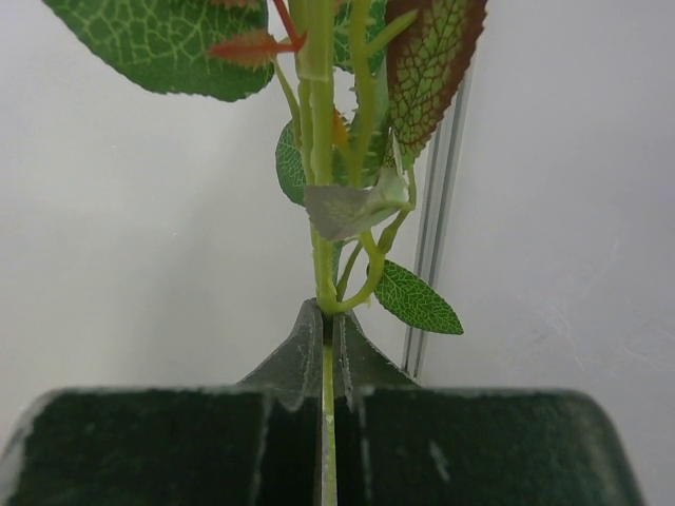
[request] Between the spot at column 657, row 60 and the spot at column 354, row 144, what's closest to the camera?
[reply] The spot at column 354, row 144.
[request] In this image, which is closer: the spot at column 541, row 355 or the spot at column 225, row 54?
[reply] The spot at column 225, row 54.
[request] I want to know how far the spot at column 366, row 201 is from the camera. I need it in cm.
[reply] 9.8 cm.
